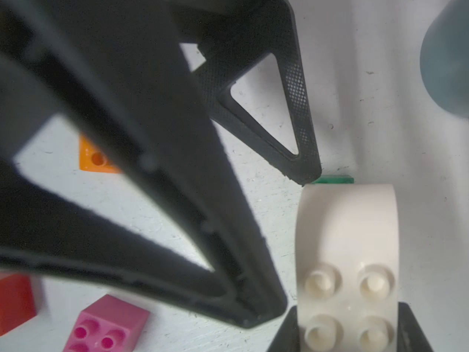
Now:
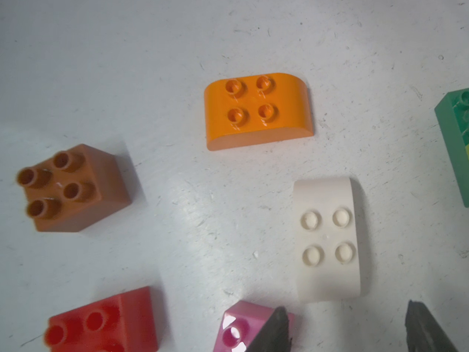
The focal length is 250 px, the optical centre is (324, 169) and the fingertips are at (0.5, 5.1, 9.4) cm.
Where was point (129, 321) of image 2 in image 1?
[2, 301]
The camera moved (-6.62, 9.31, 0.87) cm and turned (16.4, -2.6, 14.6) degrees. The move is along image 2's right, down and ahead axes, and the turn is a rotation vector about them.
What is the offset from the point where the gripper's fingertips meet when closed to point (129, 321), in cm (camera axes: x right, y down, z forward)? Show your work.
Same point in image 1: (2, 301)
Lens distortion: small
With the camera's turn undone = (2, 301) rotated by (-16.4, 2.6, -14.6) degrees = (7, 502)
Parallax in y = 502 - 321 = 181 px
Pixels from centre = 502 - 169 = 333 px
Depth = (focal length * move down - pixels from centre * move ahead) / parallax = (250 * 9.31 - 333 * 0.87) / 181 = (2327.5 - 289.71) / 181 = 2037.79 / 181 = 11.3 cm
Right of the camera ≈ -8.9 cm
Down from the camera ≈ 6.4 cm
Offset = (right, down, depth) - fingertips = (-8.9, 6.4, 11.3) - (0.5, 5.1, 9.4) = (-9.4, 1.3, 1.9) cm
Would the fingertips close on that exact spot? no
